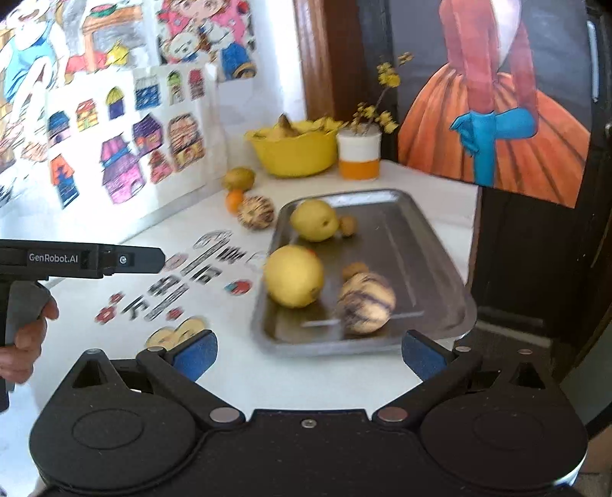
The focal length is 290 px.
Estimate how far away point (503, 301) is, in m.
0.86
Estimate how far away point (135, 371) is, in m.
0.07
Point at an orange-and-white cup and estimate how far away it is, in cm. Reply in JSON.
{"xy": [358, 150], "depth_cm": 48.3}
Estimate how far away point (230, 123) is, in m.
0.54
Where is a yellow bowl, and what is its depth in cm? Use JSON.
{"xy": [306, 154], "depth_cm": 51.8}
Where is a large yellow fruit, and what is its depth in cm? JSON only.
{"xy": [294, 276], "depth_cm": 24.9}
